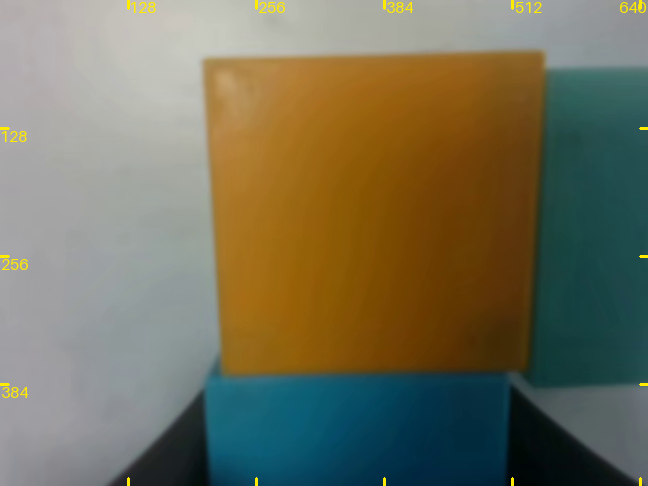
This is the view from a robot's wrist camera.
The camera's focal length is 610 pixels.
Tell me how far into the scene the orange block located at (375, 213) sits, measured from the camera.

3.4 inches

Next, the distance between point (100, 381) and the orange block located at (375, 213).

2.7 inches

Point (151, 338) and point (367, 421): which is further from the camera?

point (151, 338)

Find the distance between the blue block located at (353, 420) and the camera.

3.6 inches

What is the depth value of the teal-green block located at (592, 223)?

3.5 inches

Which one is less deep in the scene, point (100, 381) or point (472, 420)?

point (472, 420)

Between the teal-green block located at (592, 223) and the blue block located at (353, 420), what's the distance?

1.8 inches

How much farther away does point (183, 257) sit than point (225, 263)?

1.2 inches

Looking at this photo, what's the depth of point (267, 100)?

3.2 inches

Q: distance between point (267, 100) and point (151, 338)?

2.3 inches

